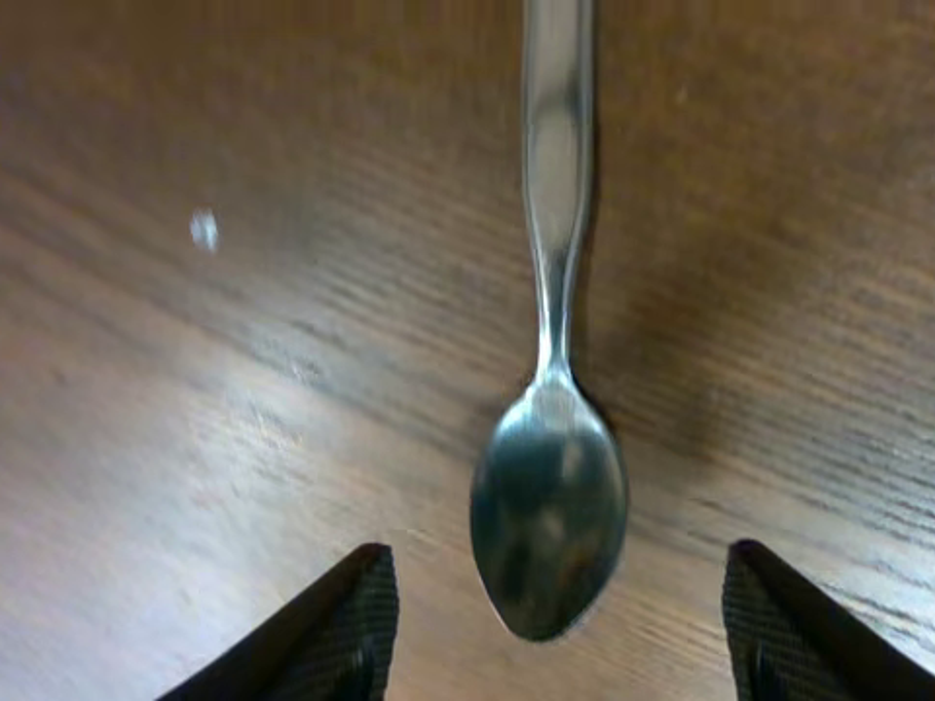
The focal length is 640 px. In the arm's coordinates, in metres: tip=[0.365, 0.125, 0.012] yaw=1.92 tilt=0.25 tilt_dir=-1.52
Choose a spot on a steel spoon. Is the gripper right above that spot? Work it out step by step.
Steel spoon: pixel (552, 495)
Spot straight below the gripper: (575, 529)
Error right in the image ≈ -0.004 m
Error up in the image ≈ 0.006 m
Image right, in the arm's axes = (cos(yaw), sin(yaw)) = (cos(1.92), sin(1.92)) = (-0.342, 0.940)
Image up, in the arm's axes = (-sin(yaw), cos(yaw)) = (-0.940, -0.342)
Move = error right * image right + error up * image up = -0.004 * (-0.342, 0.940) + 0.006 * (-0.940, -0.342) = (-0.004, -0.006) m
Goal = tip + move = (0.365, 0.125) + (-0.004, -0.006) = (0.361, 0.119) m
Length of the move = sqrt((-0.004)^2 + (-0.006)^2) = 0.007 m
Lined up (within 0.02 m)? 0.007 < 0.02, so yes
